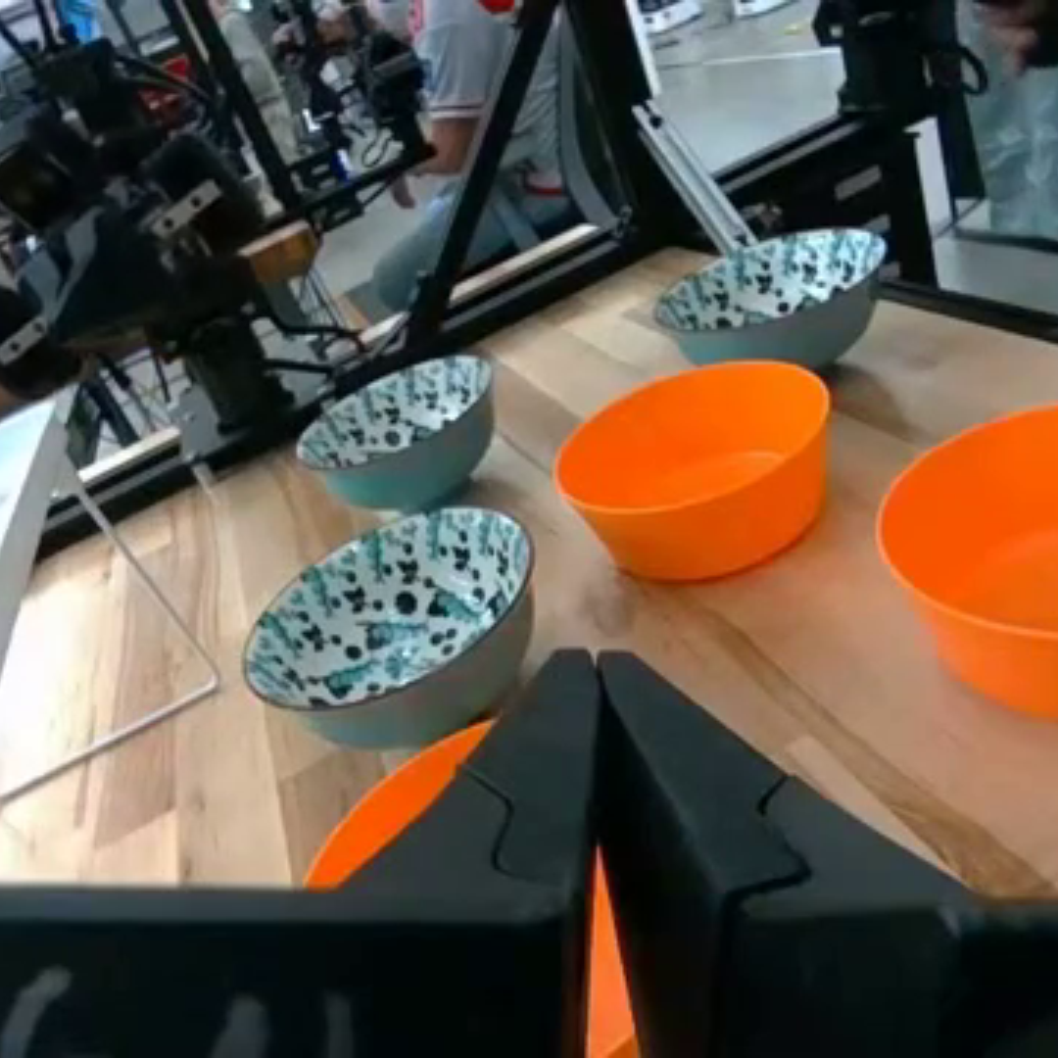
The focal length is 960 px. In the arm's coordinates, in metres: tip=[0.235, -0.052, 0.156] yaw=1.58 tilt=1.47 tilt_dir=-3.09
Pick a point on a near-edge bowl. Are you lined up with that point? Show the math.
Near-edge bowl: at (386, 645)
Where the gripper would land if lowered straight down: below the image
Gap right in the image: about -0.126 m
Gap up in the image: about 0.261 m
Image right, in the arm's axes = (cos(yaw), sin(yaw)) = (cos(1.58), sin(1.58)) = (-0.009, 1.000)
Image up, in the arm's axes = (-sin(yaw), cos(yaw)) = (-1.000, -0.009)
Move = gap right * image right + gap up * image up = -0.126 * (-0.009, 1.000) + 0.261 * (-1.000, -0.009) = (-0.260, -0.128) m
Target = tip + move = (0.235, -0.052) + (-0.260, -0.128) = (-0.025, -0.180) m
Distance to move = sqrt((-0.260)^2 + (-0.128)^2) = 0.290 m
Lined up (within 0.02 m)? 0.290 >= 0.02, so no
